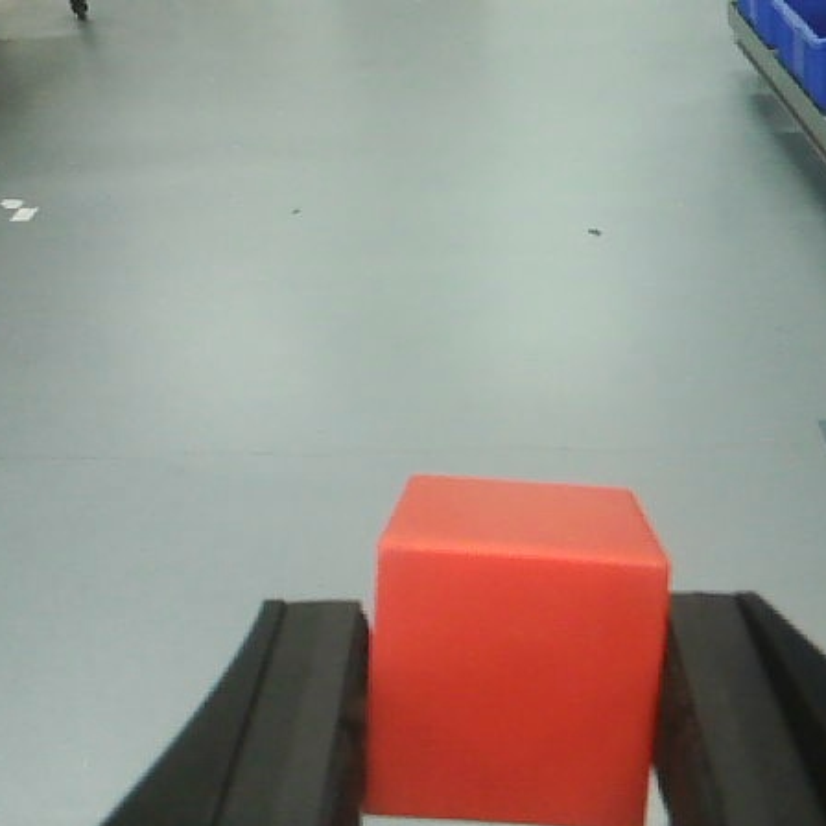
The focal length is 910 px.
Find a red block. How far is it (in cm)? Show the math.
Pixel: (519, 646)
Edges: (373, 642), (660, 663)
Size in pixels = sqrt((660 - 373)^2 + (663 - 642)^2) = 288 px
Physical size ≈ 3.6 cm
Depth = focal length * physical size / size in pixels = 910 * 3.6 / 288 = 11.4 cm
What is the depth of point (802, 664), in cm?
10.3
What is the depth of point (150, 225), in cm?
237.3
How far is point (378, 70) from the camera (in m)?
3.166
